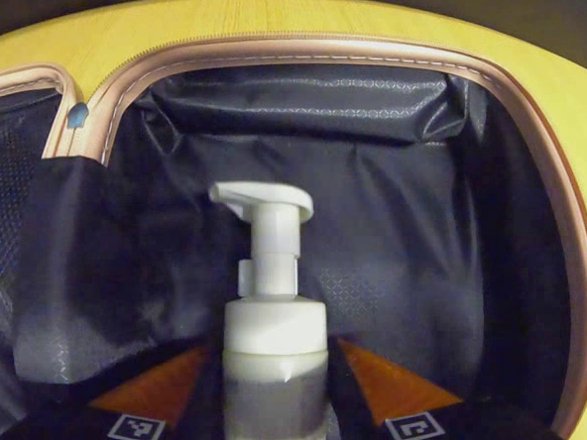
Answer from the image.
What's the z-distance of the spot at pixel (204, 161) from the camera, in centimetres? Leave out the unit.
17.4

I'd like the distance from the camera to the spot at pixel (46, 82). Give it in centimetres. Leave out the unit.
13.0

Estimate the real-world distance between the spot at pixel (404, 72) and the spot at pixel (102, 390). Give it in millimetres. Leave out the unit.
218

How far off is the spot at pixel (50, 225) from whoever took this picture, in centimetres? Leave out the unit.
9.9

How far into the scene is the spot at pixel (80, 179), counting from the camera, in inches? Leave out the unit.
4.2

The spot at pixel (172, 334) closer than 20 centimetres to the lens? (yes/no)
Yes.

